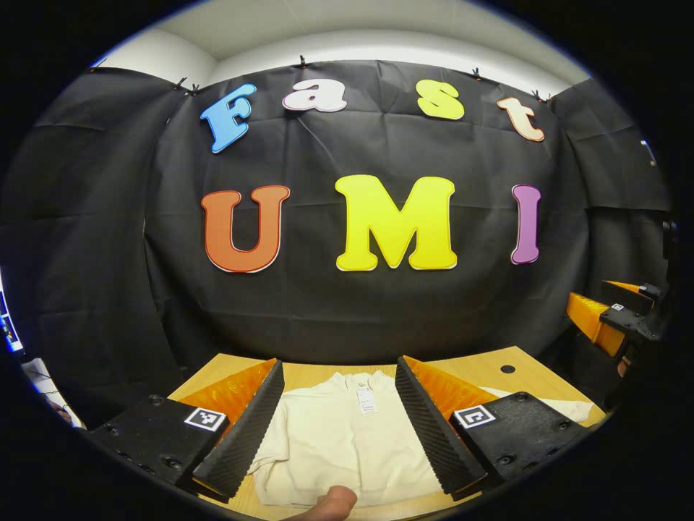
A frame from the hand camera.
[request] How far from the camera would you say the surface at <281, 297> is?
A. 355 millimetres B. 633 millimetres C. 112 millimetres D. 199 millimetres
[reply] B
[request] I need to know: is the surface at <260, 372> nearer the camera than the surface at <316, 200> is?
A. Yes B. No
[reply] A
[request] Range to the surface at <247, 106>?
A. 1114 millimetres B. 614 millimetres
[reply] B
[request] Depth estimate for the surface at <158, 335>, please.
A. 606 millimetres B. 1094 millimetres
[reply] A
